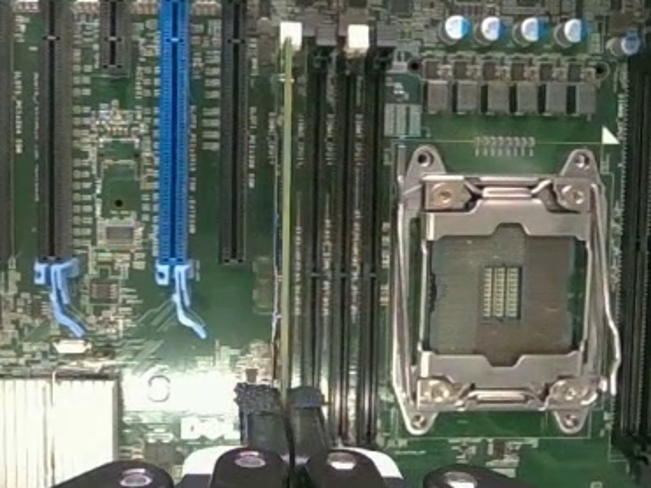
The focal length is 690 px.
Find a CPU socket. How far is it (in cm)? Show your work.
Pixel: (502, 316)
Opposite edges: (505, 176), (505, 409)
Size in pixels = 409 − 176 = 233 px
Actual size ≈ 8.3 cm
Distance = focal length × actual size ÷ size in pixels = 690 × 8.3 ÷ 233 = 24.6 cm
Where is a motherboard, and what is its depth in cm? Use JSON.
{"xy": [353, 136], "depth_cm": 24.1}
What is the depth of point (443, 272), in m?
0.243
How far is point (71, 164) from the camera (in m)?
0.238
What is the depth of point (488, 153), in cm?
24.4
